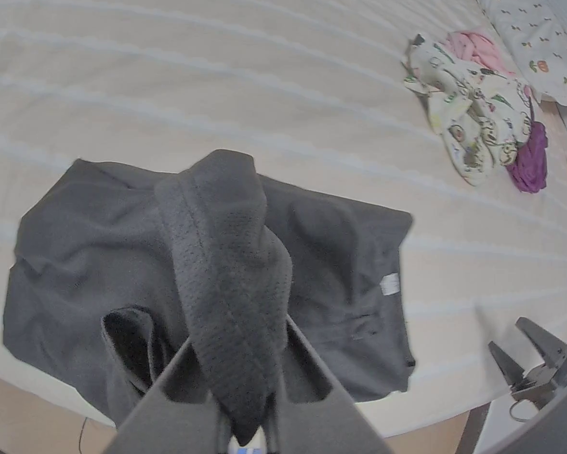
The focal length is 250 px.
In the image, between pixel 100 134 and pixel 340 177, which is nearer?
pixel 100 134

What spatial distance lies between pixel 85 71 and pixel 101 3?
0.136 m

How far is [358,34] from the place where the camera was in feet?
1.067

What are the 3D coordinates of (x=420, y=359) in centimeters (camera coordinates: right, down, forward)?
(16.2, 15.9, 27.1)

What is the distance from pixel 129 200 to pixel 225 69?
186mm

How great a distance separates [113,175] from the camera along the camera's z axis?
0.167m

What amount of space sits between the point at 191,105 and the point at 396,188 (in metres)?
0.251

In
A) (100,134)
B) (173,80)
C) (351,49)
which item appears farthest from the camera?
(351,49)

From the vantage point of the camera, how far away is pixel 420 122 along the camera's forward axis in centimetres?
32.8

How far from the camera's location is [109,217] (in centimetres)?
15.7

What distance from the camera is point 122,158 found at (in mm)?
194

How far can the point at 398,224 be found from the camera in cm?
24.3

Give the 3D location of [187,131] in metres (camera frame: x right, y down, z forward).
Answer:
(-0.093, -0.091, 0.218)

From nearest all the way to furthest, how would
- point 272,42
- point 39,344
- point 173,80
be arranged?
point 39,344
point 173,80
point 272,42

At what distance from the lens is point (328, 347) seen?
207mm

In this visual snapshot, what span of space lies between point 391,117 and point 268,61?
180 millimetres

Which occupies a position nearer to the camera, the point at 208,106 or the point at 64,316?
the point at 64,316

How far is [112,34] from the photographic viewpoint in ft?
0.652

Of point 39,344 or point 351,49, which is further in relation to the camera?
point 351,49

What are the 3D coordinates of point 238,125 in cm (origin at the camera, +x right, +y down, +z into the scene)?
(-4.4, -10.3, 23.7)

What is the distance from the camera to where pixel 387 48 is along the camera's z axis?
0.342 metres

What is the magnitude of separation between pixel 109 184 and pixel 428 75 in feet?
1.422

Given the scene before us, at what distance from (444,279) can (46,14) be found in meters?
0.646
